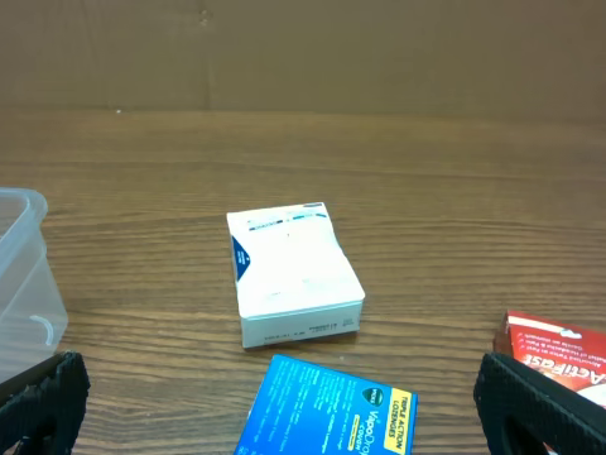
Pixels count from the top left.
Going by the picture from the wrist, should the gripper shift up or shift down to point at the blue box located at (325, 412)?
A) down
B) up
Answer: A) down
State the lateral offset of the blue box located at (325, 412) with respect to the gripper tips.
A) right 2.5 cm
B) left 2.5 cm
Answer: A) right 2.5 cm
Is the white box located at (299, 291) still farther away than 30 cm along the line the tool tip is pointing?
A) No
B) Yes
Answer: A) No
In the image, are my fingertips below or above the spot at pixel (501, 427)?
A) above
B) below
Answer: A) above
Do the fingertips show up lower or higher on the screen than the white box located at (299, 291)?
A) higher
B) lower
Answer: B) lower
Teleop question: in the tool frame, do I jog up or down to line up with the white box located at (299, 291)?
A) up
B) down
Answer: B) down
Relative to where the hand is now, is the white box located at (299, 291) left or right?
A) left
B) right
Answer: B) right
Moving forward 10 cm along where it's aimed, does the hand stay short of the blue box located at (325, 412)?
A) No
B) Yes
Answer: A) No
